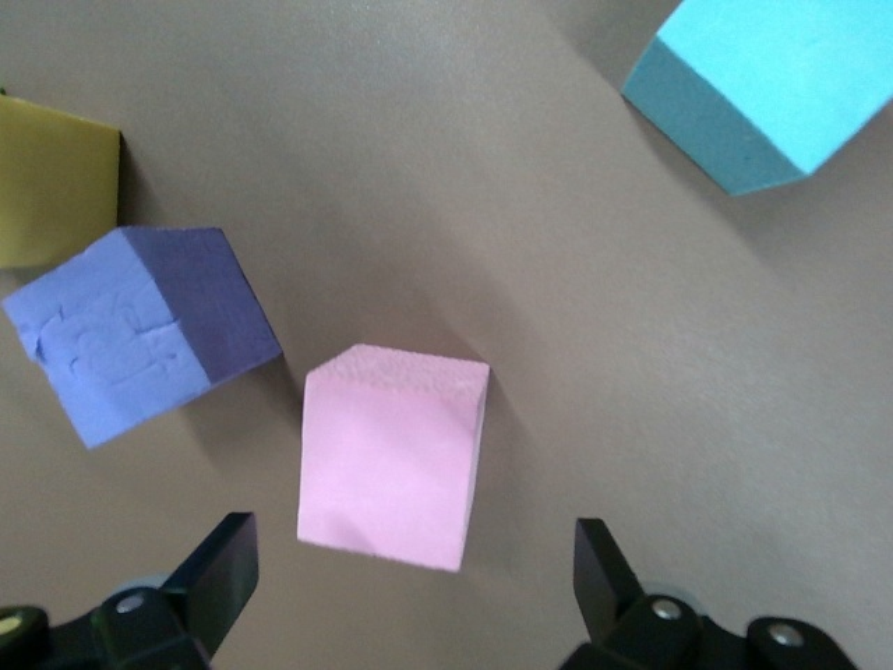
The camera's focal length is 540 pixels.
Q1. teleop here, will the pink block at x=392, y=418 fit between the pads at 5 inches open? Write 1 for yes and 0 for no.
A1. 1

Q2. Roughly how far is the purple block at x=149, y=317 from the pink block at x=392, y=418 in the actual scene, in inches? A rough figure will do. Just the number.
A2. 4

